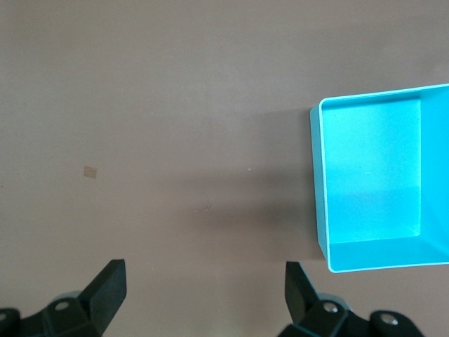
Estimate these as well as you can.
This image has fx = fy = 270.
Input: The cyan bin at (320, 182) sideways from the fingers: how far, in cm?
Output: 19.3 cm to the right or so.
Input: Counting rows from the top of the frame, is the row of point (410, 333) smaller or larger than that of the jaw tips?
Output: The row number is larger for point (410, 333).
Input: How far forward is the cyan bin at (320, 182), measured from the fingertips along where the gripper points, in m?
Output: It's 0.351 m.
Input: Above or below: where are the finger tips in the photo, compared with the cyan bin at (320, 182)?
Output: In the photo, the finger tips are below the cyan bin at (320, 182).
